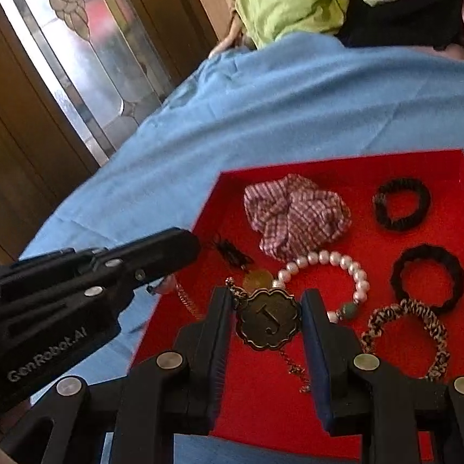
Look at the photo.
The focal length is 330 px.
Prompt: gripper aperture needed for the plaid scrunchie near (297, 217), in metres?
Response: about 0.07m

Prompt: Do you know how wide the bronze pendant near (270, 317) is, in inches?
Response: about 1in

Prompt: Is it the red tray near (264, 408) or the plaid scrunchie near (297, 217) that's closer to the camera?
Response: the red tray

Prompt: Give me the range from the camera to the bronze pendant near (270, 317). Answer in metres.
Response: about 0.12m

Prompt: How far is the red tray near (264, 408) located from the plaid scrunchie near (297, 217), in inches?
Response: about 6in

